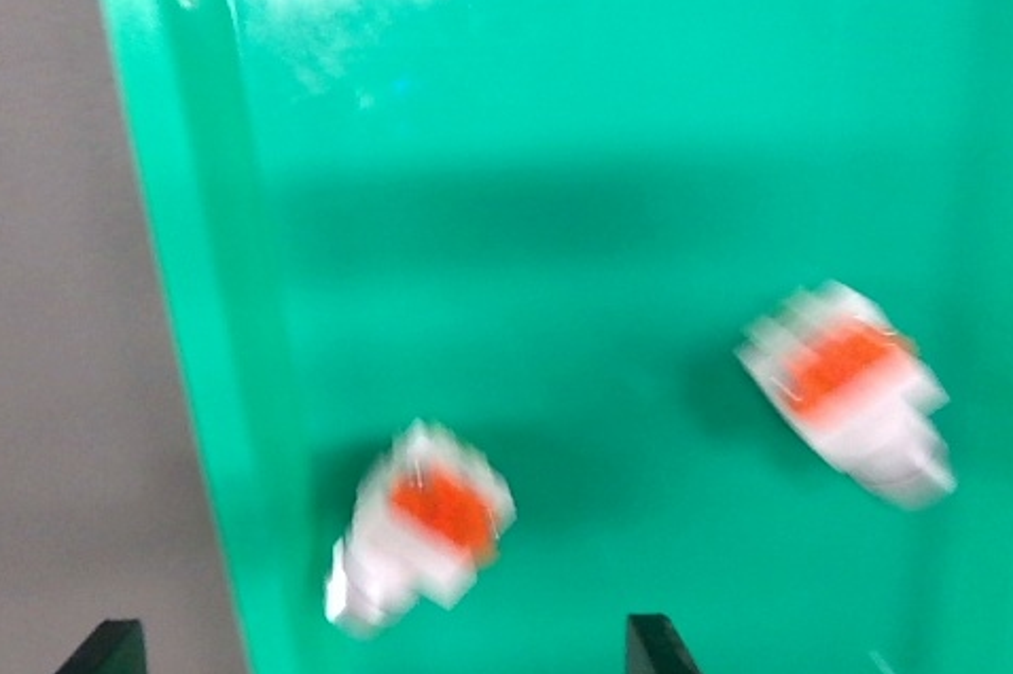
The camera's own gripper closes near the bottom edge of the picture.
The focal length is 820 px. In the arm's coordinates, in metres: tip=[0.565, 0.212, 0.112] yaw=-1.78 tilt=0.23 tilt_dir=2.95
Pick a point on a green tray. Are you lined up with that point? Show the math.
Green tray: pixel (499, 123)
Going straight down, the gripper lands at: (404, 475)
Gap right in the picture ≈ 0.029 m
Gap up in the picture ≈ 0.101 m
Picture right, in the arm's axes = (cos(yaw), sin(yaw)) = (cos(-1.78), sin(-1.78)) = (-0.208, -0.978)
Picture up, in the arm's axes = (-sin(yaw), cos(yaw)) = (0.978, -0.208)
Move = gap right × picture right + gap up × picture up = 0.029 × (-0.208, -0.978) + 0.101 × (0.978, -0.208) = (0.093, -0.049) m
Goal = tip + move = (0.565, 0.212) + (0.093, -0.049) = (0.658, 0.163) m
Length of the move = √(0.093² + (-0.049)²) = 0.105 m
Lined up (within 0.02 m)? 0.105 ≥ 0.02, so no
